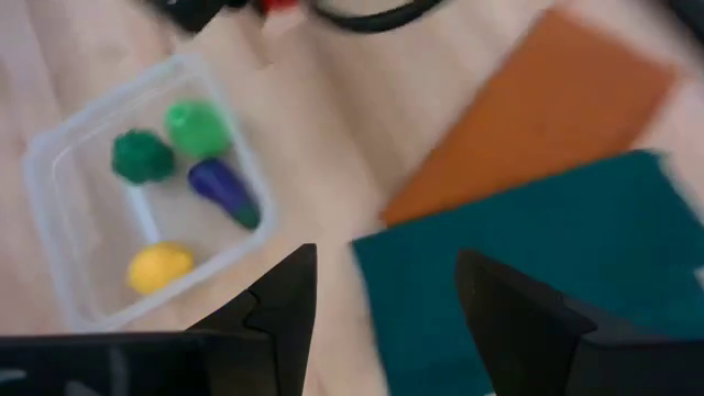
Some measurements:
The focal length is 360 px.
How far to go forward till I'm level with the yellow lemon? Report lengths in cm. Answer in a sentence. Looking down the gripper's axis, the fingertips are behind the yellow lemon by 14.5 centimetres.
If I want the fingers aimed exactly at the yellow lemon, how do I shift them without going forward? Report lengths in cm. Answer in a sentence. Lining the jaws up with the yellow lemon requires a translation of 15.5 centimetres to the left and 8.5 centimetres down.
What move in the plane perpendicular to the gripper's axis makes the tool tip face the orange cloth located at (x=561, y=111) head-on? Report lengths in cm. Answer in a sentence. You point straight at the orange cloth located at (x=561, y=111) after moving 15.8 centimetres to the right and 2.4 centimetres up.
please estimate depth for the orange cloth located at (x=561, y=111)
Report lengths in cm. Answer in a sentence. The distance between the camera and the orange cloth located at (x=561, y=111) comes out to 28.1 centimetres.
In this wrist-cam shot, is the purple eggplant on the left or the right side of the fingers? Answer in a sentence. Relative to the gripper, the purple eggplant is on the left.
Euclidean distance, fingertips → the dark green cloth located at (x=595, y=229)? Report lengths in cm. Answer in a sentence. Measured from the fingertips, the dark green cloth located at (x=595, y=229) is 21.9 centimetres away.
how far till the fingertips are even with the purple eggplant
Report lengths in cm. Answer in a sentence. The approach-axis offset between the TCP and the purple eggplant is 17.9 centimetres.
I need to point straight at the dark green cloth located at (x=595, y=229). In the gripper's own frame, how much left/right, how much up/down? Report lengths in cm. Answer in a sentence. The in-plane displacement from the gripper axis to the dark green cloth located at (x=595, y=229) amounts to 16.5 centimetres to the right and 5.1 centimetres down.
